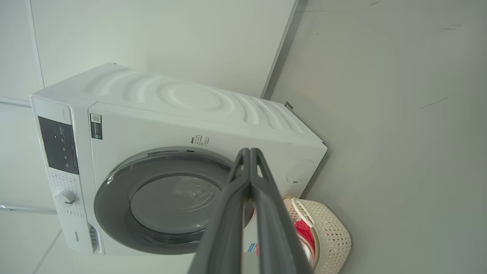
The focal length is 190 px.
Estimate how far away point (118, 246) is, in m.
0.660
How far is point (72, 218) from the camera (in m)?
0.557
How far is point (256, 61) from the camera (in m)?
1.077
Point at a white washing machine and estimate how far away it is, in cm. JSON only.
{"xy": [144, 132], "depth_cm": 48.2}
